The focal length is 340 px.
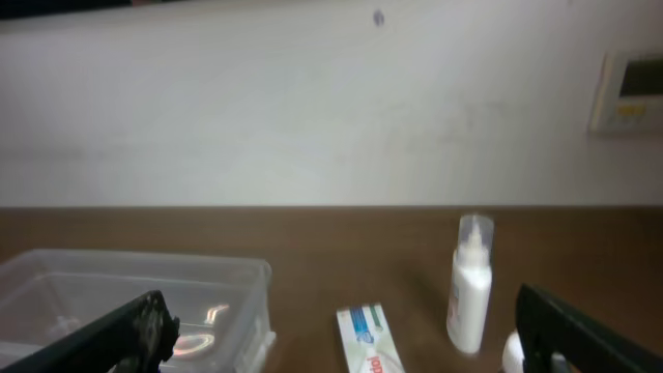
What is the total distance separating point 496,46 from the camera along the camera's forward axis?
1.723 ft

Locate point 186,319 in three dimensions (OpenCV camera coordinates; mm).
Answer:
(-173, 164, 408)

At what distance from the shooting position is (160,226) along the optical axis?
2.159 ft

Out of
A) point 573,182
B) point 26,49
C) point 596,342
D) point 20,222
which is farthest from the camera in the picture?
point 20,222

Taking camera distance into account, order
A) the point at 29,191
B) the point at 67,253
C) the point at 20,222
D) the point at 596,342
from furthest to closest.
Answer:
1. the point at 29,191
2. the point at 20,222
3. the point at 67,253
4. the point at 596,342

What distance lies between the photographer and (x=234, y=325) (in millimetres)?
280

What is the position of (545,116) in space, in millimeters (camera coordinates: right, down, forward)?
(362, -115, 556)

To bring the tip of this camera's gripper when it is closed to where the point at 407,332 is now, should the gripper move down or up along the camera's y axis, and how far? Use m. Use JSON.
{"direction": "down", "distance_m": 0.131}

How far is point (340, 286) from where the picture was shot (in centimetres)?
45.8

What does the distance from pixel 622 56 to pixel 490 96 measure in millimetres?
187

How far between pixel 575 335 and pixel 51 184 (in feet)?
3.292

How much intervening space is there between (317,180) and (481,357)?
42.2cm

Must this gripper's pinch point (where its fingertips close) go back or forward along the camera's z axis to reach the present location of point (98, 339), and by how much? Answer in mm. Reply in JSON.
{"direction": "back", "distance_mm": 28}

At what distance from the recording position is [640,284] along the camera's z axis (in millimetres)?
419

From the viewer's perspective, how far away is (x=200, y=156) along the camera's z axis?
69.6 centimetres

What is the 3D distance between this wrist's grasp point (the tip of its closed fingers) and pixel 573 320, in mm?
58

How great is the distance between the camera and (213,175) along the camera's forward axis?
0.708 metres

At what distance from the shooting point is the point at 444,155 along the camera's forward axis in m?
0.611

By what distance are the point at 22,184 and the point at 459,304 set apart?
3.232 feet

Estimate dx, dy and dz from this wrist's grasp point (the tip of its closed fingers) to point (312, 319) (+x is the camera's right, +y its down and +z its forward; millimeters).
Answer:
(-20, 128, 313)

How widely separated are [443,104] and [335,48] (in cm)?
20.8

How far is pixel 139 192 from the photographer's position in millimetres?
755

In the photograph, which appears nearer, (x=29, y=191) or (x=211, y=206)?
(x=211, y=206)

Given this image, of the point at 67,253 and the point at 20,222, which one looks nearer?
the point at 67,253

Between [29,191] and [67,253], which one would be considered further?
[29,191]

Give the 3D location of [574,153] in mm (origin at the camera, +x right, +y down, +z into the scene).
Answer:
(423, -54, 573)

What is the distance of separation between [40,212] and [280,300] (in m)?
0.684
